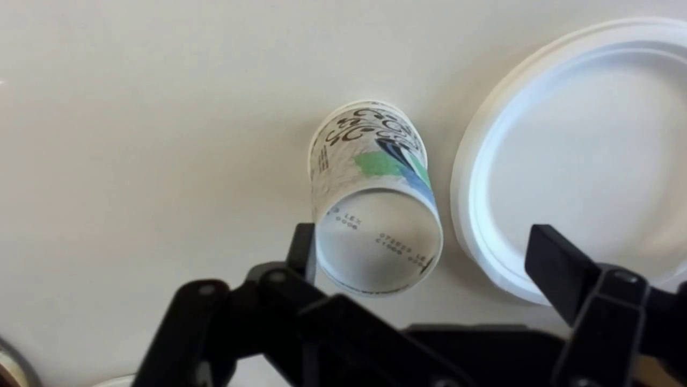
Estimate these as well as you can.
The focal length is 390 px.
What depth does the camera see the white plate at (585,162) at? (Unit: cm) Approximately 30.6 centimetres.
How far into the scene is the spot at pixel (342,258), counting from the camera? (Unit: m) Approximately 0.185 metres.
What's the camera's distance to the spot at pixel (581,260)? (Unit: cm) Approximately 12.6 centimetres.
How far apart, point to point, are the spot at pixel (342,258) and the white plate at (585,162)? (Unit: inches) Approximately 9.1 inches.
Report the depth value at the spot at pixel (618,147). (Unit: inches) Approximately 11.9 inches.
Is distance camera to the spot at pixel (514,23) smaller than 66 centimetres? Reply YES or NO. YES.
